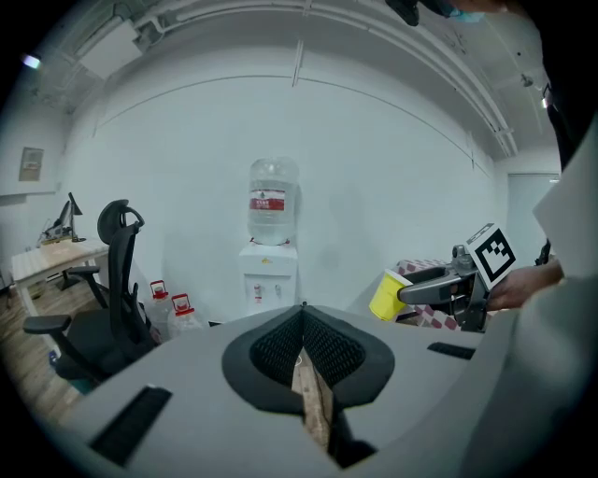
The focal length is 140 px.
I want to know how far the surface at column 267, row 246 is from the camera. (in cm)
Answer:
I'd say 74.3 cm.
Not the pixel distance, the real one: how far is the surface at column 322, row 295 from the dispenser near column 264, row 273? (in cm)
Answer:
approx 57.6 cm
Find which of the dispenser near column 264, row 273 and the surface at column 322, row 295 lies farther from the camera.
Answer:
The surface at column 322, row 295 is further.
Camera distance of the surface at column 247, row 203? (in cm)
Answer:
The camera is 85.6 cm from the surface at column 247, row 203.
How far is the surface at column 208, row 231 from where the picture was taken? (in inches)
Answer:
Looks like 33.6 in.
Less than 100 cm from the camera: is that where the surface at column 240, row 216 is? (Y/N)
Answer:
Y
